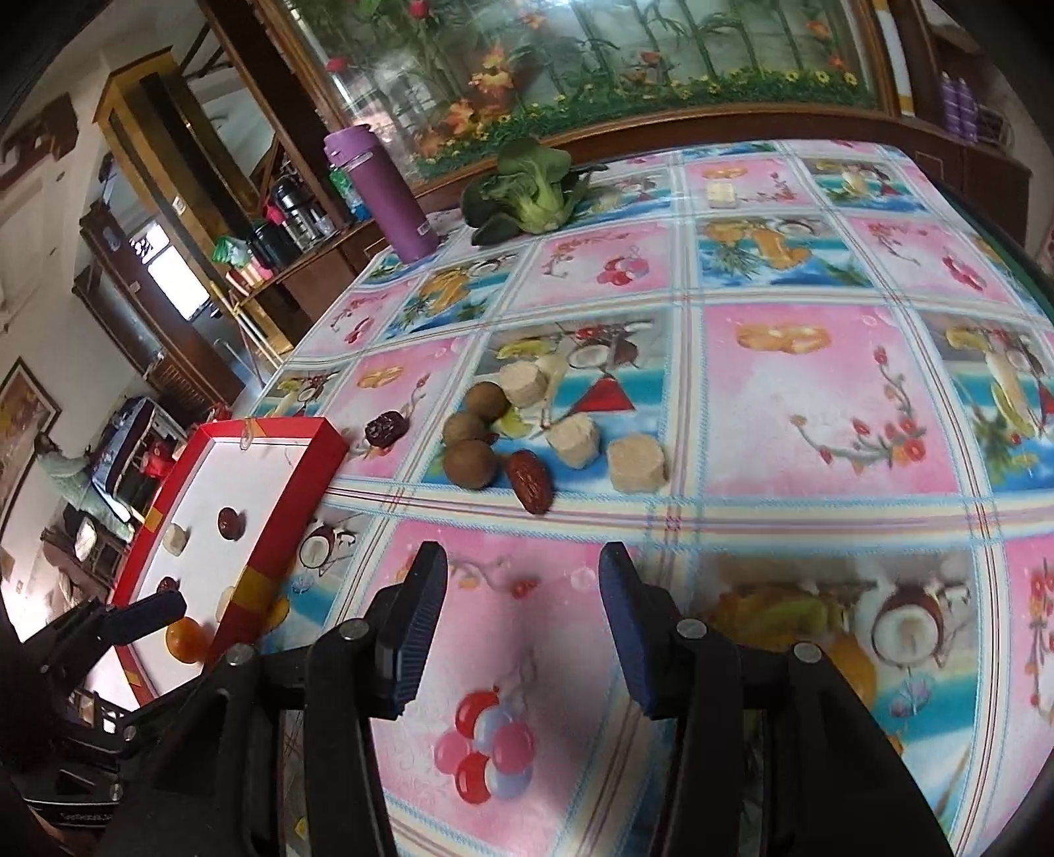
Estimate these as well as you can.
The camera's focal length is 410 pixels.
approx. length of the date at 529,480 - 30 mm
